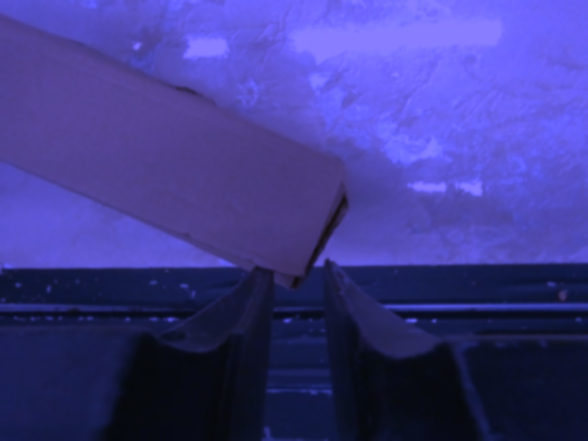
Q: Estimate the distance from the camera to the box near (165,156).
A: about 13.7 cm
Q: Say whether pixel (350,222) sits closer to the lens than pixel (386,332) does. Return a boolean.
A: false
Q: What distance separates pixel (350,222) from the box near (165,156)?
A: about 14.1 cm
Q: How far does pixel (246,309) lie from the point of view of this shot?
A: about 9.3 cm
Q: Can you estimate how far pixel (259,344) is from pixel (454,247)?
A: about 18.8 cm
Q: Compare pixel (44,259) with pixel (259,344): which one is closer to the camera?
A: pixel (259,344)
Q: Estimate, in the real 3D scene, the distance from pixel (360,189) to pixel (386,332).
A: about 17.0 cm
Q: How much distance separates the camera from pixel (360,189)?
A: about 23.9 cm
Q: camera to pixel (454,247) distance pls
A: about 24.6 cm
